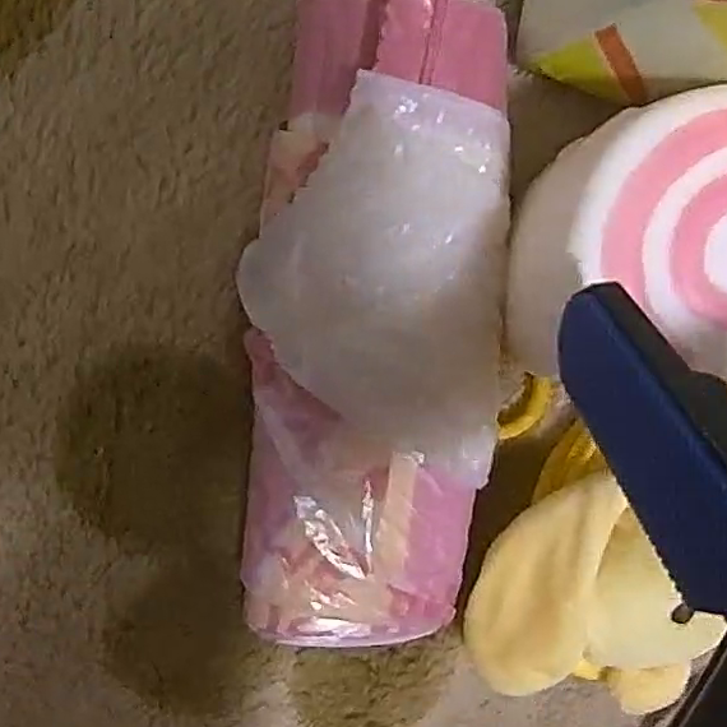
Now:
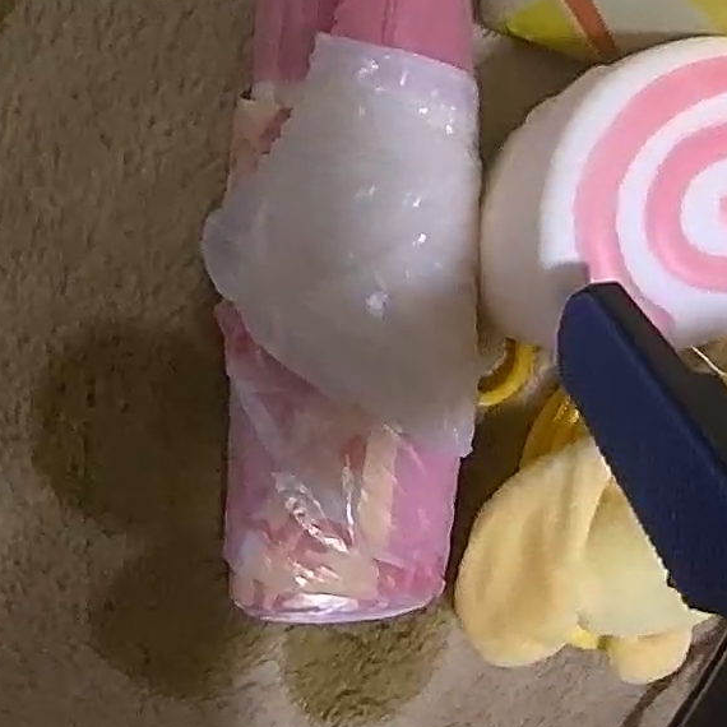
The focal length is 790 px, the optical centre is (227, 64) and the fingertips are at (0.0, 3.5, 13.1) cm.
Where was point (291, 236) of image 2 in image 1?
[324, 269]
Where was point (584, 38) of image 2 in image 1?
[615, 81]
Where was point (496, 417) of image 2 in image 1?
[513, 450]
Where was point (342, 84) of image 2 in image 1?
[381, 121]
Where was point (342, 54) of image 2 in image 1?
[382, 91]
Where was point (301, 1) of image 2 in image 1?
[343, 37]
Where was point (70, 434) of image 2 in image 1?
[95, 456]
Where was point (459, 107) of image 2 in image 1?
[493, 146]
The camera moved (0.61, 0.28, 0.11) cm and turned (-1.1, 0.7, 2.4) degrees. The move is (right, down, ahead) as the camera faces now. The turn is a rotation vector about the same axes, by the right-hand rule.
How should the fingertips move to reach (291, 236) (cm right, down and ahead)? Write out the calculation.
In image 1: (324, 269)
Lens distortion: too large to triangulate
Estimated depth ≈ 13.0 cm
Right of the camera = (x - centre x) × depth / focal length = (291 - 227) × 13.0 / 790 = 1.1 cm
Down from the camera = (y - centre y) × depth / focal length = (236 - 64) × 13.0 / 790 = 2.8 cm
From the fingertips = (right, down, depth) - fingertips = (1.1, 2.8, 13.0) - (0.0, 3.5, 13.1) = (1.1, -0.7, -0.1) cm
Would the fingertips close on that exact spot? yes
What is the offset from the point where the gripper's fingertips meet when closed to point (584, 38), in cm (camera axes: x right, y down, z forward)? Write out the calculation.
In image 1: (615, 81)
Lens distortion: too large to triangulate
Estimated depth ≈ 15.1 cm
Right of the camera ≈ 7.4 cm
Down from the camera ≈ -0.5 cm
From the fingertips = (right, down, depth) - fingertips = (7.4, -0.5, 15.1) - (0.0, 3.5, 13.1) = (7.4, -4.0, 2.0) cm
Would the fingertips close on that exact spot? no
